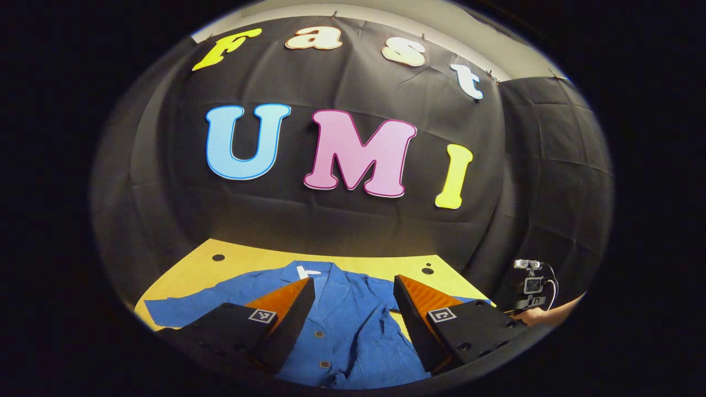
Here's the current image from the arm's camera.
Q1. Is the separation between the spot at pixel (413, 265) and the camera under 40 in? (yes/no)
A1. yes

Q2. Report the depth value at the spot at pixel (341, 269). I need it in inches. Just the number.
A2. 23.6

Q3. hey which is further back, the spot at pixel (257, 283) or the spot at pixel (440, 176)
A3. spot at pixel (440, 176)

